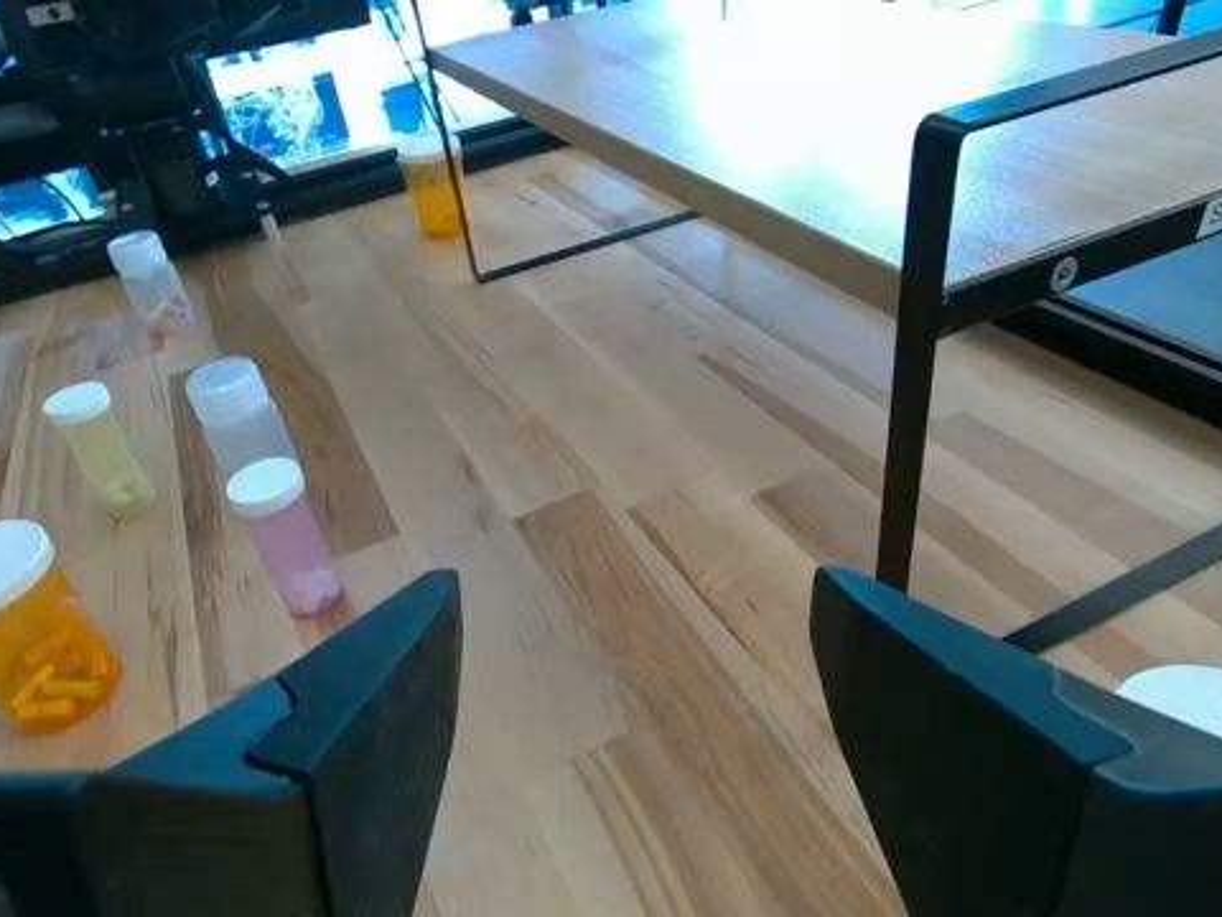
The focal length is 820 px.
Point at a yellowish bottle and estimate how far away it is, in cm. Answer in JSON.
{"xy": [82, 416], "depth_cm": 36.1}
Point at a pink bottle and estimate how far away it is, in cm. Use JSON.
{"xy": [268, 482], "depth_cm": 29.4}
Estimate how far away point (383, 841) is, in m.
0.07
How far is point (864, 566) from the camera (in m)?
0.31
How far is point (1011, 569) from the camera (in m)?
0.30
